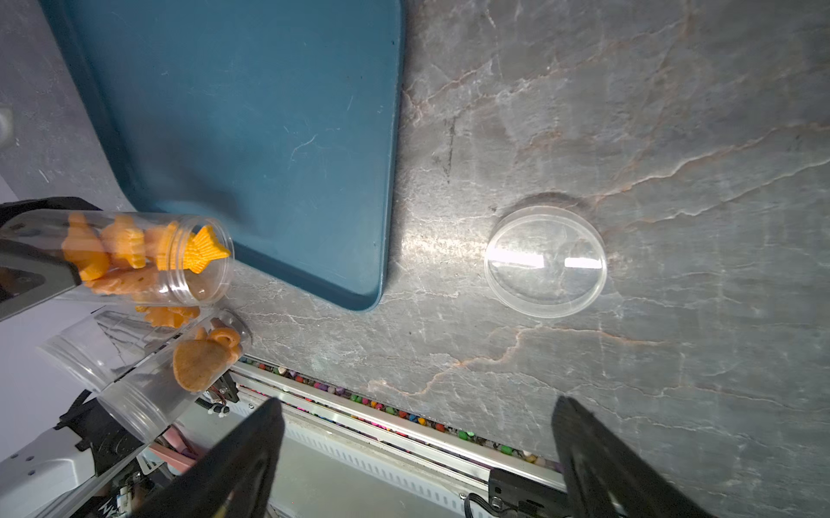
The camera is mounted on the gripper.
how far is the teal tray seen at (268, 135) in front of gripper along the direction its pointing
I need it in inches. A rough figure will do. Return JSON.
Answer:
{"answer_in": 6}
Q: lateral offset of the teal tray seen at (268, 135) from the end effector's fingertips. I need it in inches. A rough figure will do. Return JSON. Count right as positive.
Answer:
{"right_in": -4}
